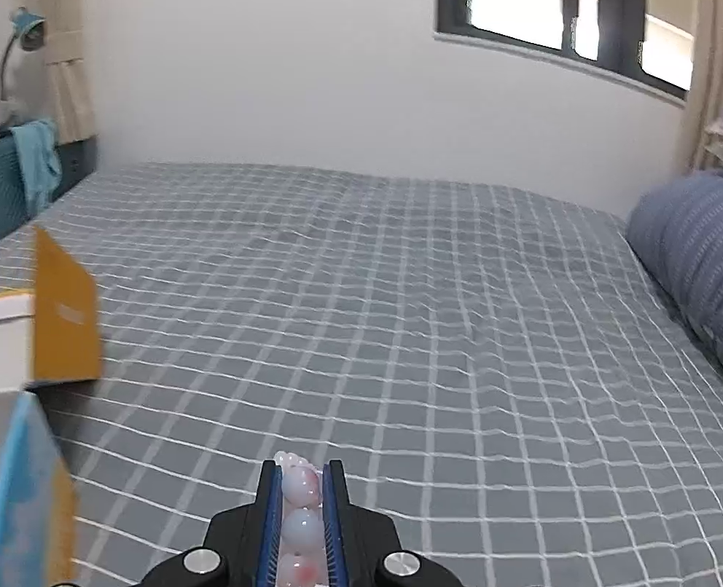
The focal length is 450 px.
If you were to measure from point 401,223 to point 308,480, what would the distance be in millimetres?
854

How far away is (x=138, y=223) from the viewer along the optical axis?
903 millimetres

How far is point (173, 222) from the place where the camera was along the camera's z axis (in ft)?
2.988

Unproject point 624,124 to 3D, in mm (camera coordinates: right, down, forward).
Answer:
(708, -478, 996)

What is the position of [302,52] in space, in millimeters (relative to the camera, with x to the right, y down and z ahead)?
(-129, -626, 1032)

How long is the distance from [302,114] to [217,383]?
0.858 meters

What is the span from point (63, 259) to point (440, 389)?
413 millimetres

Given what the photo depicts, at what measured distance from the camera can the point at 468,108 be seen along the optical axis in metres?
1.053

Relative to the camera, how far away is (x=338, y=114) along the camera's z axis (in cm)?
109.8

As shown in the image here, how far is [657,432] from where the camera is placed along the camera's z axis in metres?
0.449

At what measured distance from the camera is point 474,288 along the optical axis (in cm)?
75.3

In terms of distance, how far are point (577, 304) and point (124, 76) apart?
1.285 meters

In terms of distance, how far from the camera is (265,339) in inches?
21.84

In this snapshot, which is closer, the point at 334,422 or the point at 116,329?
the point at 334,422

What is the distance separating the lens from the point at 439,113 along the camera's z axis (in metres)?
1.070

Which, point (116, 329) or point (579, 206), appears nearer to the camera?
point (116, 329)

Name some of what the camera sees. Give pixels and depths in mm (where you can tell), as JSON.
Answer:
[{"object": "pale white-pink bead bracelet", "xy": [300, 533]}, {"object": "blue-edged lid", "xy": [25, 511], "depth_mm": 191}]

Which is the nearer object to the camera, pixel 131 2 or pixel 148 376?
pixel 148 376
